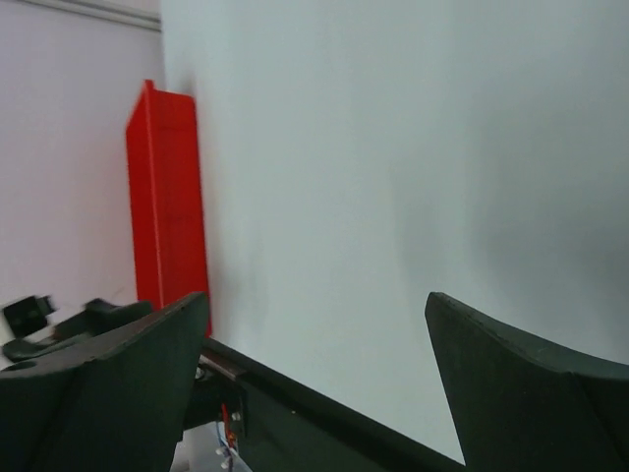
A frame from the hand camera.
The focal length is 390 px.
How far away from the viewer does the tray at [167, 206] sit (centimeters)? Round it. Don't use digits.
fifty-nine centimetres
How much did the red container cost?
Can't tell from the photo.
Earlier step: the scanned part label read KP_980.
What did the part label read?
KP_980
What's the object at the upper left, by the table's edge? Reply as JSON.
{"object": "red plastic bin"}
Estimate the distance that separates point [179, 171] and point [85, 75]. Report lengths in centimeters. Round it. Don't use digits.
forty-one centimetres
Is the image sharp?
No, it looks rather soft and blurry, especially at the left.
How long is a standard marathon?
A standard marathon is about 42.2 kilometres long.
